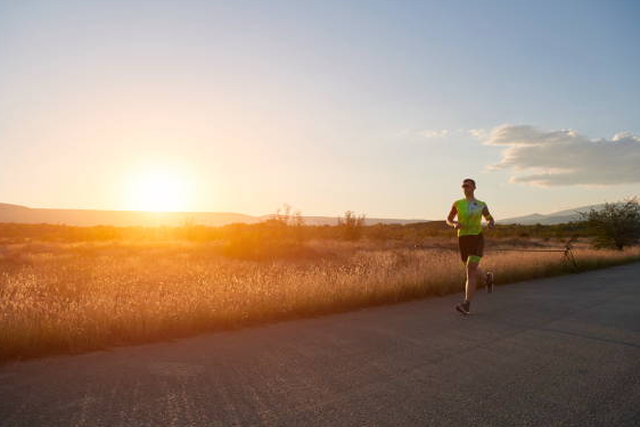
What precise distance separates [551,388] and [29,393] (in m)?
4.53

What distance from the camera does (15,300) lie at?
707 centimetres

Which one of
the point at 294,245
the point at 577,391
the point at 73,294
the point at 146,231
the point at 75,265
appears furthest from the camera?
the point at 146,231

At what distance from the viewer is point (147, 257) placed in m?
23.0

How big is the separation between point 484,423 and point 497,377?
1.20 meters

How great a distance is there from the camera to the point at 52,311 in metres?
6.15

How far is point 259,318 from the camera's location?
7.46 m

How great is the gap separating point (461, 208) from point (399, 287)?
256 cm

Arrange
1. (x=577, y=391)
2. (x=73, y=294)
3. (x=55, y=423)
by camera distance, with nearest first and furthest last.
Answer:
(x=55, y=423)
(x=577, y=391)
(x=73, y=294)

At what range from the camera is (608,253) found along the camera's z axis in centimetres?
2424

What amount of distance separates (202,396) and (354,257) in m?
18.6

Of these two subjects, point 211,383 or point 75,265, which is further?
point 75,265

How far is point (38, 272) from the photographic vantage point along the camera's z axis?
49.8 ft

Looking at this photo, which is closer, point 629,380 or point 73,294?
point 629,380

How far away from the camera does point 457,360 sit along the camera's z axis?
5095 millimetres

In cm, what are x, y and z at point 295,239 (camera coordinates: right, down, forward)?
(-192, 206, 3668)

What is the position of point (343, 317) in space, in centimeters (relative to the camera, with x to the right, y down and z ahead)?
(39, 175, 792)

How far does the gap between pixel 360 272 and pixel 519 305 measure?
3.67 metres

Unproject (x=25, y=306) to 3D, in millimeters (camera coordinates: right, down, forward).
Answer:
(-4064, 1290, 6452)

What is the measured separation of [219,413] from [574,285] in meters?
12.2

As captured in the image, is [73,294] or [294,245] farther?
[294,245]

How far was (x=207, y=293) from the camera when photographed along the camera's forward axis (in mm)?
7770

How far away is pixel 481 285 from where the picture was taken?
40.4 feet
